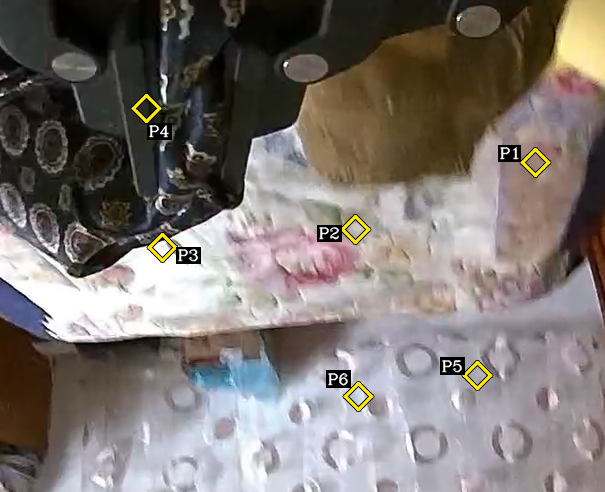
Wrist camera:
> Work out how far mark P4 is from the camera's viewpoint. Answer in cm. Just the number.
9.0
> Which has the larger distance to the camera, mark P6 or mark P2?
mark P6
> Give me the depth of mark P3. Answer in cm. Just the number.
114.9
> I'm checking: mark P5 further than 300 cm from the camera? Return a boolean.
false
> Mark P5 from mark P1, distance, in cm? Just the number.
128.8
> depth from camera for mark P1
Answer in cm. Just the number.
85.6
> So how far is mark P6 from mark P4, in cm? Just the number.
201.8
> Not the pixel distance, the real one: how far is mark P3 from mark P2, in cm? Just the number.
39.6
